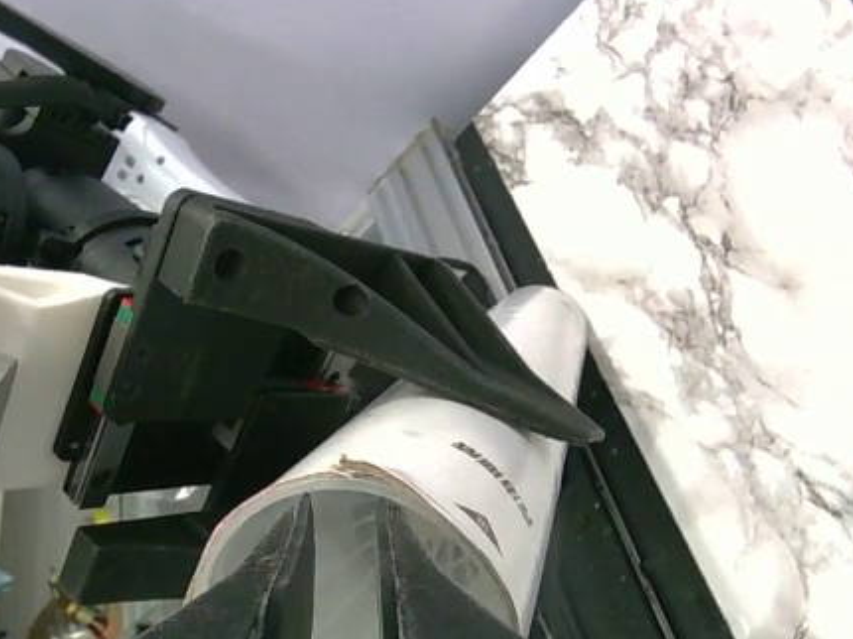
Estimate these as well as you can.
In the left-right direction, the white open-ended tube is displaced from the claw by 3 centimeters right.
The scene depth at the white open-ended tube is 16 centimeters.
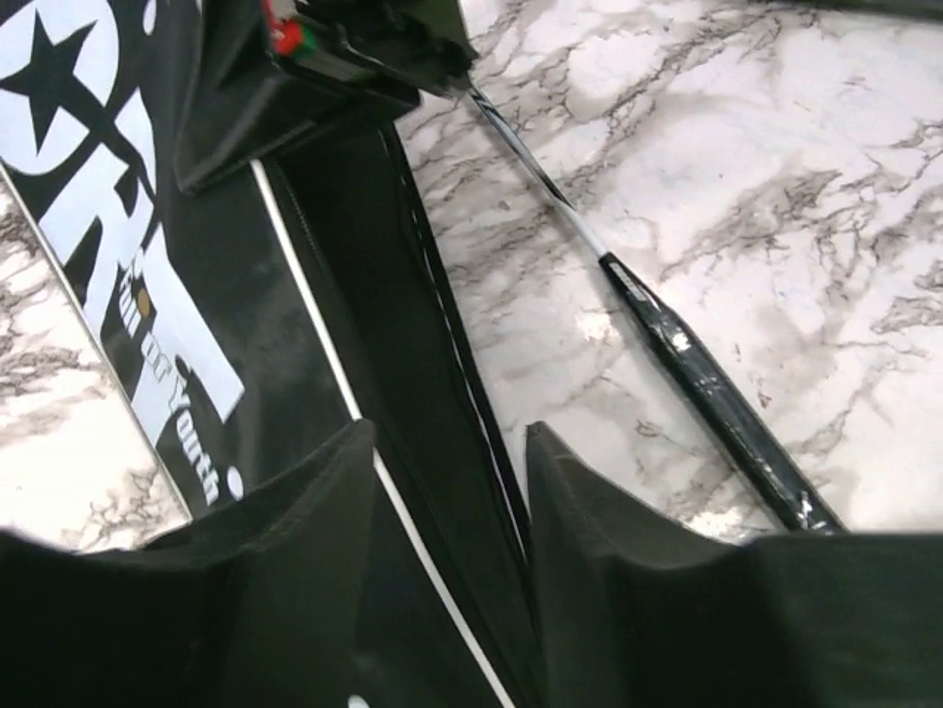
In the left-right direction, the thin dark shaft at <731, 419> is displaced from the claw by 14 centimeters right.
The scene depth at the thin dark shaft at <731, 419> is 29 centimeters.
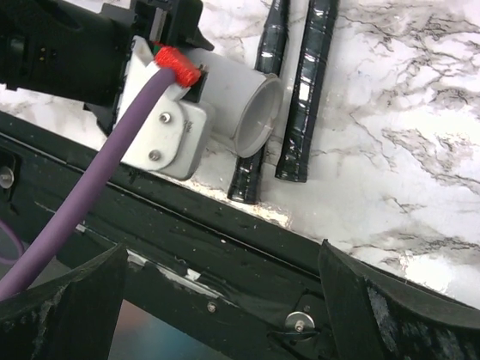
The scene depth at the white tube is 23 centimeters.
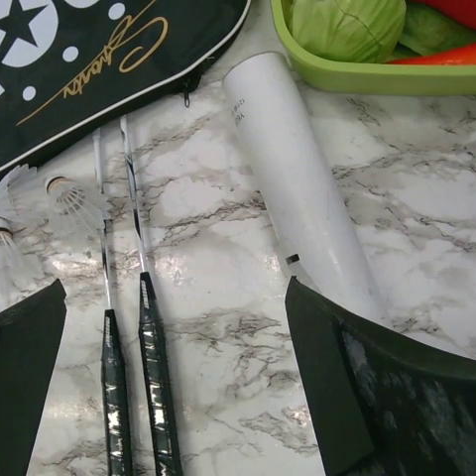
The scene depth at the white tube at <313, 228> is 32 centimeters.
